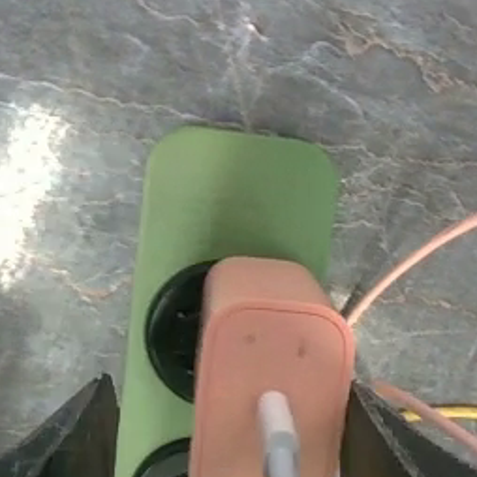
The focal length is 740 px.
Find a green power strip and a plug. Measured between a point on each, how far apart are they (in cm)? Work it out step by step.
Green power strip: at (226, 192), depth ≈ 17.0 cm
Plug: at (275, 337), depth ≈ 12.9 cm
Gap across the image ≈ 3.2 cm
Depth gap = 17.0 − 12.9 = 4.1 cm
Total distance = √(gap across the image² + depth gap²) = √(3.2² + 4.1²) = 5.2 cm
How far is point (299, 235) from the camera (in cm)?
17.2
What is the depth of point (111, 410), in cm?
13.7
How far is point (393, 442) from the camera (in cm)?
10.9
